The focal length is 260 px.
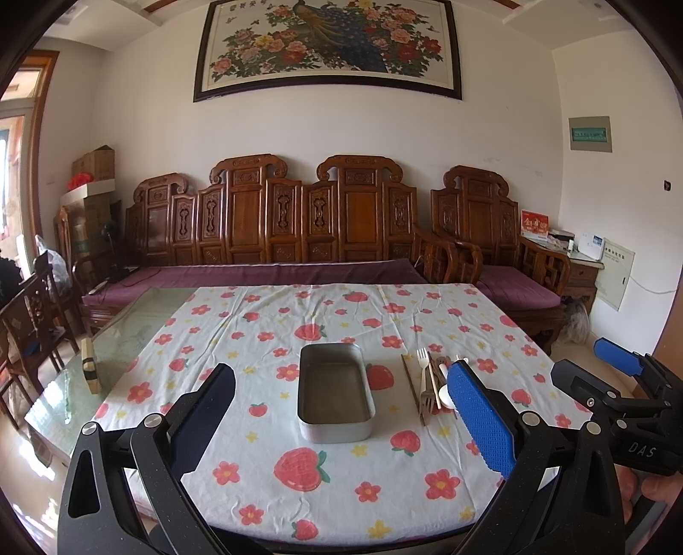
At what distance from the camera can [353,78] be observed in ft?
4.075

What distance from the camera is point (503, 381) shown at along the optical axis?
478mm

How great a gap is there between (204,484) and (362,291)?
2.460 feet

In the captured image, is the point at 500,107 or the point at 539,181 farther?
the point at 539,181

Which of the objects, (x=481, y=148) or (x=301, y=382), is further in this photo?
(x=481, y=148)

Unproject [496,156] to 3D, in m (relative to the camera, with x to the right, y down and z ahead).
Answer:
(1.090, -0.940, 1.436)

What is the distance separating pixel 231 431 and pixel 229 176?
152.6cm

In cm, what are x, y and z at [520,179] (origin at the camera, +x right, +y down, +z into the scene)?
(131.9, -81.9, 147.9)

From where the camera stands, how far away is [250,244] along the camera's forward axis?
5.025ft

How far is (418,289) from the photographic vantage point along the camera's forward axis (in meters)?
0.922

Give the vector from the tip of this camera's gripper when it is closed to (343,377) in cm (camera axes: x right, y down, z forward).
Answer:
(0.5, 14.2, 38.6)

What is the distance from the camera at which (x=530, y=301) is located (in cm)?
105.3

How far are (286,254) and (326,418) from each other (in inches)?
49.30

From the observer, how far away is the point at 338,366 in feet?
1.796

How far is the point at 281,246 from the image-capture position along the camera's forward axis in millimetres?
1540

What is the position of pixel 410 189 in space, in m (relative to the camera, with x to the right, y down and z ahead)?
(0.425, -0.619, 1.492)

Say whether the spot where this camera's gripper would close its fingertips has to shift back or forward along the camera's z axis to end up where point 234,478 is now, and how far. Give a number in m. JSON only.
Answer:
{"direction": "forward", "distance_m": 0.161}

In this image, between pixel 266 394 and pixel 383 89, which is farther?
pixel 383 89

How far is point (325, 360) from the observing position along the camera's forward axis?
550 millimetres

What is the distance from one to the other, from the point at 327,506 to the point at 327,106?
1.784 m

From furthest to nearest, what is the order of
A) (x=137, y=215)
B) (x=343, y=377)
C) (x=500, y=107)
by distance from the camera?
(x=137, y=215) > (x=500, y=107) > (x=343, y=377)

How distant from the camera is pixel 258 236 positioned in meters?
1.525

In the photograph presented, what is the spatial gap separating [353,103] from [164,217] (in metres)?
1.467

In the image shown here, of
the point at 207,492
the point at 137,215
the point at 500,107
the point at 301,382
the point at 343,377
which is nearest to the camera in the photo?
the point at 207,492

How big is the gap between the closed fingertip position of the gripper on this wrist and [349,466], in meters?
0.304

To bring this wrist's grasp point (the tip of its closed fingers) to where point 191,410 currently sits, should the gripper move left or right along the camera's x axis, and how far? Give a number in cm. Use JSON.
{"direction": "left", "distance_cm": 5.2}

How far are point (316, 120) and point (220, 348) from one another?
143.0cm
